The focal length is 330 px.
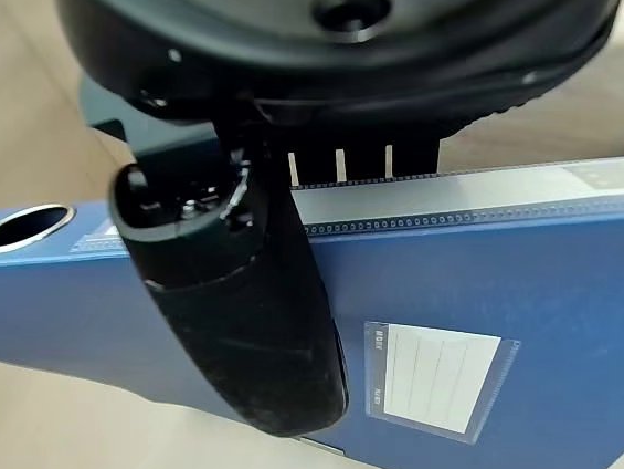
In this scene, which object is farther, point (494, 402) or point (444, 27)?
point (494, 402)

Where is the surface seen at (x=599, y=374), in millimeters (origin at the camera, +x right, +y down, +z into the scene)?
(97, 47, 108)

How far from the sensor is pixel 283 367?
0.253 feet

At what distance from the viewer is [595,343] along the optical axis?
0.099 metres

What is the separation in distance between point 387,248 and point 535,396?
0.095 metres

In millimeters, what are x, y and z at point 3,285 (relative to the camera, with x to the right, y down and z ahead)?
(-110, 18, 122)

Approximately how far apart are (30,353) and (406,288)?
6.22 inches

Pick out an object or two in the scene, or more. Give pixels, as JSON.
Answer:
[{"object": "blue folder", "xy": [468, 293]}]

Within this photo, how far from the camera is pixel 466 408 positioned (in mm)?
133

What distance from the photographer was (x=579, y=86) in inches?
6.02

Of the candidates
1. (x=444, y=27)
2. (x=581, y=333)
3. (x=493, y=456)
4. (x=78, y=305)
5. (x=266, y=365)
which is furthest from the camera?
(x=493, y=456)

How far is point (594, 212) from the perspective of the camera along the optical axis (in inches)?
3.44

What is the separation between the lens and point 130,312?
11.9 centimetres

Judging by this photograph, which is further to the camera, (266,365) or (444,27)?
(266,365)

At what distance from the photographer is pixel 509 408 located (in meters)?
0.129

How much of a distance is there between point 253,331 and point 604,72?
0.185m

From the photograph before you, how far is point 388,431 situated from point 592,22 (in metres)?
0.169

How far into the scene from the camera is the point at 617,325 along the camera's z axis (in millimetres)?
93
